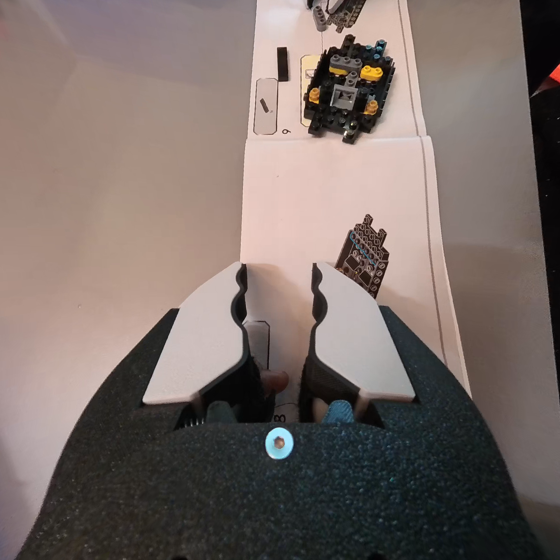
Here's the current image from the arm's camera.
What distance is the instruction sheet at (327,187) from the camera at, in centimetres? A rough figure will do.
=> 16 cm
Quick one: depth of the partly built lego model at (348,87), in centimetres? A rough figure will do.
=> 16 cm
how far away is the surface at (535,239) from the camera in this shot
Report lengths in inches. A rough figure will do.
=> 6 in
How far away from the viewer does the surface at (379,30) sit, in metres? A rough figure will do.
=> 0.19 m
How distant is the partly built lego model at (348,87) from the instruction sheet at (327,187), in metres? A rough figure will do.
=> 0.07 m
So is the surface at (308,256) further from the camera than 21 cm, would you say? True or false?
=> false
